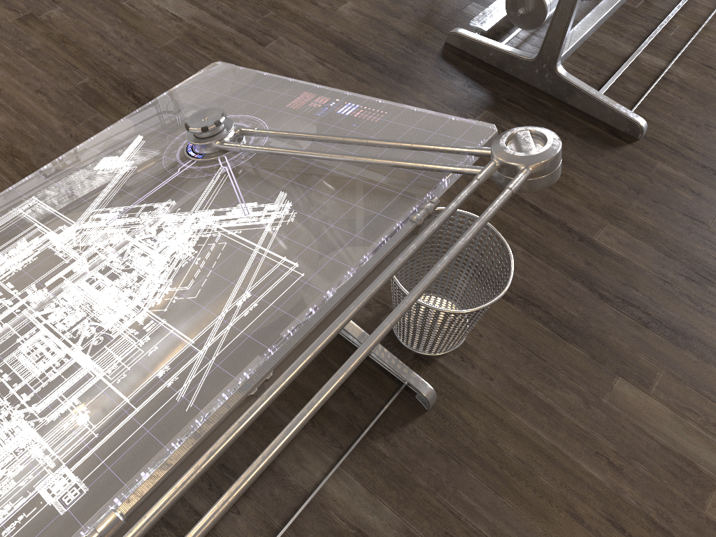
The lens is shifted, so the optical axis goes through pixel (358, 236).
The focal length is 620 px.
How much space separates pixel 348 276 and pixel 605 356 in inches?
50.6

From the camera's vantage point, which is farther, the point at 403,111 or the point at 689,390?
the point at 689,390

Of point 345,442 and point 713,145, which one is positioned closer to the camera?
point 345,442

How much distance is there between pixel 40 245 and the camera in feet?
4.04

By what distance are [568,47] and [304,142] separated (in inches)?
72.2

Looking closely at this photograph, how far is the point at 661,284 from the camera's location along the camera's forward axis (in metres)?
2.14

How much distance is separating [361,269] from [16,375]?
1.86 feet

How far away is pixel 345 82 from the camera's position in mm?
2702

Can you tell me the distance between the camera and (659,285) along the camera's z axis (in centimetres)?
213

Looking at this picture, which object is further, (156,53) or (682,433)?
(156,53)

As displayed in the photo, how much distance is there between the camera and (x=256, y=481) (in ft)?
5.47

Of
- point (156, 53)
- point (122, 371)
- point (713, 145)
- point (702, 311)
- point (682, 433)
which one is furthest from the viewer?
point (156, 53)

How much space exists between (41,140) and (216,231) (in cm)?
161

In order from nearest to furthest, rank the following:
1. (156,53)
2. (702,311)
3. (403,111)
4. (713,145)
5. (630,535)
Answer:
(403,111)
(630,535)
(702,311)
(713,145)
(156,53)

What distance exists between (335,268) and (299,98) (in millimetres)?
620

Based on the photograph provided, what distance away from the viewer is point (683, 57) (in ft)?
9.65

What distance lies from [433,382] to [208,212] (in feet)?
3.20

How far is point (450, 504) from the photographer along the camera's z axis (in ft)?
5.44

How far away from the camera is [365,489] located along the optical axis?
167 cm

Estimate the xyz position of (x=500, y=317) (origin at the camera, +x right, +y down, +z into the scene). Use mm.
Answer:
(464, 266, 2020)

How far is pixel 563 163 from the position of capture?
2470mm

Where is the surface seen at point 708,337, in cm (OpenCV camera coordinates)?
(114, 33, 202)

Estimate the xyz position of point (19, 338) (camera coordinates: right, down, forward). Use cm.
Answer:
(-57, 17, 104)
